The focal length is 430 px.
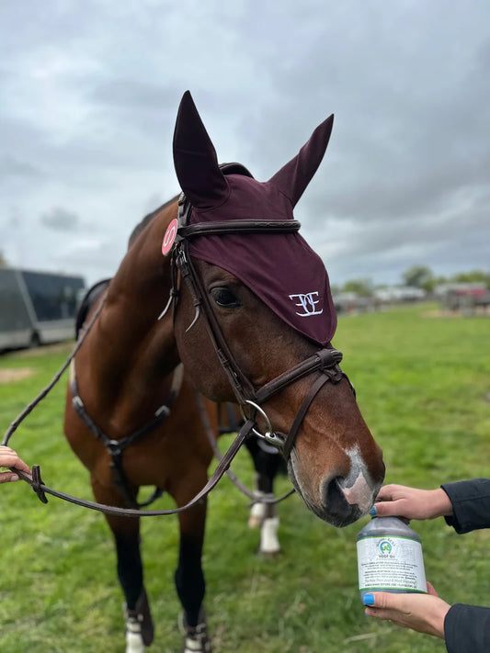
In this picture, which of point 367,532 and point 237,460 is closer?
point 367,532

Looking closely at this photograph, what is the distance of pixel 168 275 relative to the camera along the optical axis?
1936 millimetres

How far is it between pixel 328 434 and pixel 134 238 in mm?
1489

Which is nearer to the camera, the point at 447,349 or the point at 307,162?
the point at 307,162

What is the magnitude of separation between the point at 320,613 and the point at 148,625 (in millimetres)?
1225

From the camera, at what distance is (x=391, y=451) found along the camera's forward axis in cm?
600

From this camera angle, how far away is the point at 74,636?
3.07 meters

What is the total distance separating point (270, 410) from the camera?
1.57 metres

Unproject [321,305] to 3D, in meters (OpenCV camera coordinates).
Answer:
(0.27, -0.08, 1.55)

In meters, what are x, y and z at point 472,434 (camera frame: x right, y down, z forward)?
(3.37, 1.61, 6.46)

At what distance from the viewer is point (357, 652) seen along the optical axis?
2852mm

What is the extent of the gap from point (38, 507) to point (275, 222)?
4.69 m

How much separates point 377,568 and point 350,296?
2794 inches

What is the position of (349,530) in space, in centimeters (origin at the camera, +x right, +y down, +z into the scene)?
(101, 198, 421)

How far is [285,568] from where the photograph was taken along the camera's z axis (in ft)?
12.2

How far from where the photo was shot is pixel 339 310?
45719mm

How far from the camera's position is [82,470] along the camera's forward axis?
5805mm

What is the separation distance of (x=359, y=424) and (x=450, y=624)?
2.20 feet

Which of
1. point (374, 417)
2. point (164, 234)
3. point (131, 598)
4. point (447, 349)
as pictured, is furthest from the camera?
point (447, 349)

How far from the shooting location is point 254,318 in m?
1.55

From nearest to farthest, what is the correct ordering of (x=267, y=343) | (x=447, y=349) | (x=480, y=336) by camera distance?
1. (x=267, y=343)
2. (x=447, y=349)
3. (x=480, y=336)

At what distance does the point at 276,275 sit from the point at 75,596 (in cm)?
334

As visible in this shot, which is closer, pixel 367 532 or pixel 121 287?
pixel 367 532
